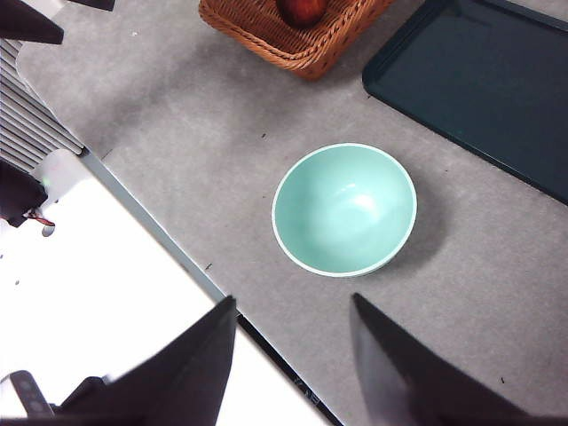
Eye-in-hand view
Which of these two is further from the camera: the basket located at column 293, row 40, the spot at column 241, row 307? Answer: basket located at column 293, row 40
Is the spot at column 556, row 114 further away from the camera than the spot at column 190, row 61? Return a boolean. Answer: False
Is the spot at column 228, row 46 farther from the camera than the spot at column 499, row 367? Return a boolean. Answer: True
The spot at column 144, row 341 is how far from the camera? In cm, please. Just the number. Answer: 39.9
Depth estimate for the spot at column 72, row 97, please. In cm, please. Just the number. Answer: 57.6
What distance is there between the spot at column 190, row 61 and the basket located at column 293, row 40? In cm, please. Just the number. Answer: 14.5
